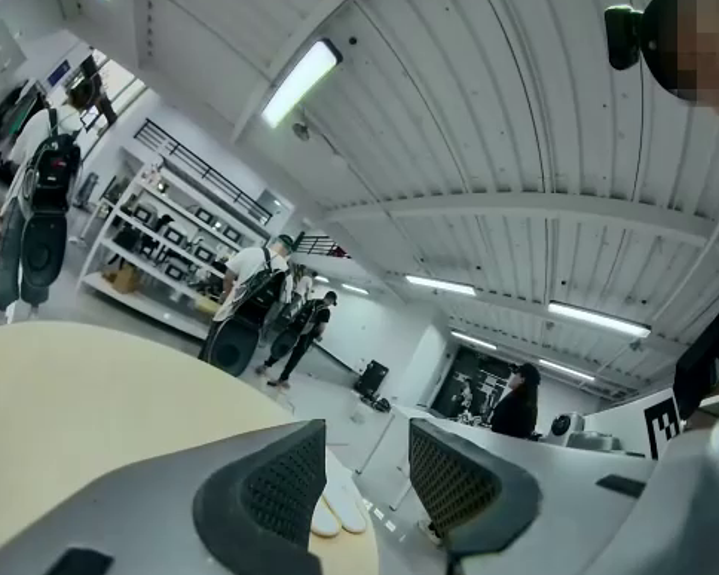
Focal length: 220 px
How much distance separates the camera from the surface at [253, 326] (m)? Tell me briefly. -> The surface at [253, 326] lies at roughly 1.648 m from the camera.
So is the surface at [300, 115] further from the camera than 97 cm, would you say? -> Yes
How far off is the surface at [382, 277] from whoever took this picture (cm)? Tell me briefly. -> Along the camera's viewing axis, the surface at [382, 277] is 514.1 cm out.
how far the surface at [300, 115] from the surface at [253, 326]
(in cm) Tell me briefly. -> Taking depth into account, the surface at [300, 115] and the surface at [253, 326] are 205.4 cm apart.
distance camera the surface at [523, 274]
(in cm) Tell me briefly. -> The surface at [523, 274] appears at a camera distance of 266.1 cm.
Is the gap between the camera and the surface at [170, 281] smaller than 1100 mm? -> No
